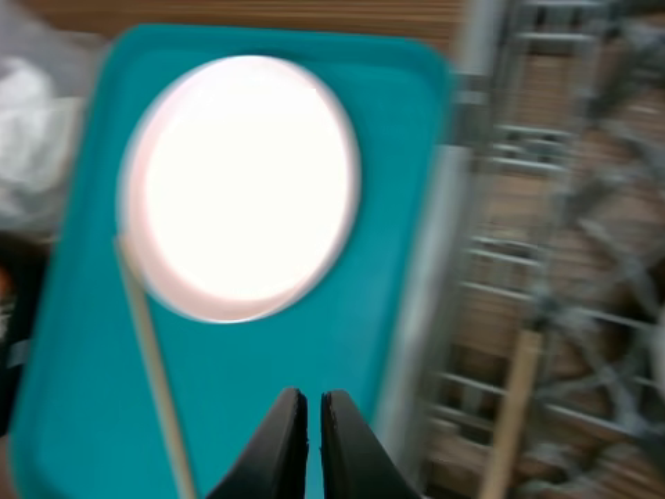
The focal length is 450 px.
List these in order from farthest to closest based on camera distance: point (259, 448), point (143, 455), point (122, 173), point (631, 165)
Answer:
point (122, 173)
point (143, 455)
point (631, 165)
point (259, 448)

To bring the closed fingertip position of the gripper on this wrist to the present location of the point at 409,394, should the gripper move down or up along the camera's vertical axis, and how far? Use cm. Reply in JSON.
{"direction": "down", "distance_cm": 2.4}

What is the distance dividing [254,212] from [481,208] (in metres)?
0.152

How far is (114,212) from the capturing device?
1.212ft

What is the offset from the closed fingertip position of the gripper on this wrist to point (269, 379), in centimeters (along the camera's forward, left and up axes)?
(21.3, 3.9, -5.5)

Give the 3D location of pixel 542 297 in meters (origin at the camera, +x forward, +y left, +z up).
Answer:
(0.241, -0.110, -0.025)

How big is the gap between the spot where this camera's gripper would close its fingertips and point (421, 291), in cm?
9.5

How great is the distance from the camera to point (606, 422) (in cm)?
22.6

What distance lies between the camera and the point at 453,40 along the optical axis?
28.4cm

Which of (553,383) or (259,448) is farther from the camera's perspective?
(553,383)

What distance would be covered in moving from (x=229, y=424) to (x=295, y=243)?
0.138m

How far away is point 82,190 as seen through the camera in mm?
372

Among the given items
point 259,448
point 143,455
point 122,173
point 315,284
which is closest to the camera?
point 259,448

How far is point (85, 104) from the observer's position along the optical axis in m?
0.381

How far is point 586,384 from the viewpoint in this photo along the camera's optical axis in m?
0.235

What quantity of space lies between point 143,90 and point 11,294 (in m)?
0.217

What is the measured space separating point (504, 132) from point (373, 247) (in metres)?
0.101

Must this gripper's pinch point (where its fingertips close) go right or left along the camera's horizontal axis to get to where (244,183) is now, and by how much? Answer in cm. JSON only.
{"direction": "left", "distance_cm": 5.9}

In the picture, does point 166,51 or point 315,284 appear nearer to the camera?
point 315,284

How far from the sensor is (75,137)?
38.0 centimetres

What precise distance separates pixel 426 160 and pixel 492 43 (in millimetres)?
102

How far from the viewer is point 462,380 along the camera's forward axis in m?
0.253

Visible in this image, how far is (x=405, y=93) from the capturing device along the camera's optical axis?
0.953 ft

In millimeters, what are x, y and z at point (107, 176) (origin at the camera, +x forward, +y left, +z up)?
(375, 193, 62)

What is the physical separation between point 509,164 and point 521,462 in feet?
0.532

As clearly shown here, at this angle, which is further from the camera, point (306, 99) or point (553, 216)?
point (306, 99)

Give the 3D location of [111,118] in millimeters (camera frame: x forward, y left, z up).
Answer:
(376, 190, 113)
